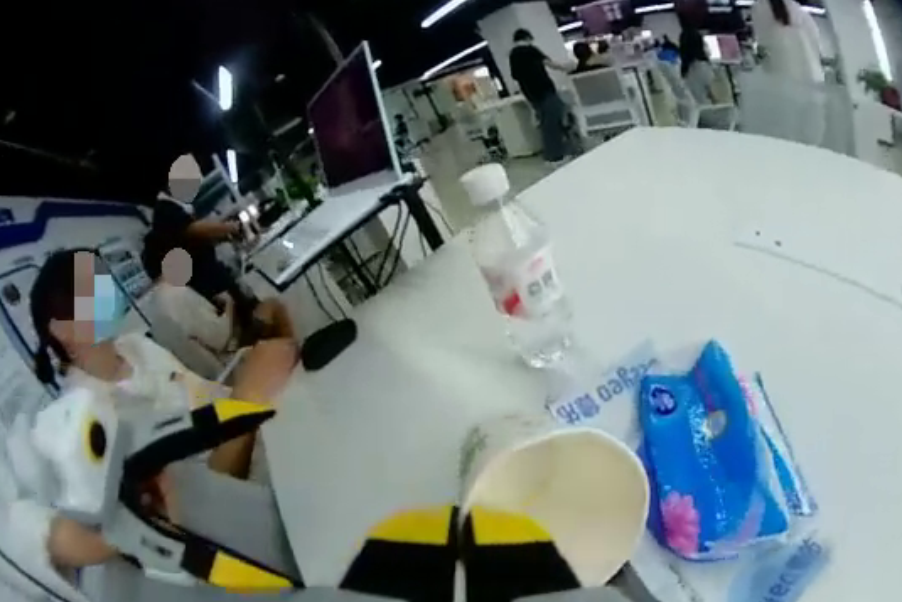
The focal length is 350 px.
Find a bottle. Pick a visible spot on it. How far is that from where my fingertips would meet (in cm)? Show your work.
Where the fingertips would meet: pixel (485, 493), depth ≈ 12.8 cm
Bottle: pixel (511, 243), depth ≈ 24.0 cm
Forward = object depth − fingertip depth = 24.0 − 12.8 = 11.2 cm
Right of the fingertips ≈ 2.8 cm
Down from the fingertips ≈ -13.0 cm
Straight-line distance = √(forward² + right² + down²) = √(11.2² + 2.8² + (-13.0)²) = 17.4 cm
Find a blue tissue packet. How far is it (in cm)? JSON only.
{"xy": [708, 454], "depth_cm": 16.3}
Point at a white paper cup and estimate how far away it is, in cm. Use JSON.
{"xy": [521, 478], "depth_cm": 13.5}
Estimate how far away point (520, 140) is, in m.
3.629
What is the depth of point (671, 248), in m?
0.359
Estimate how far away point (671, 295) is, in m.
0.307
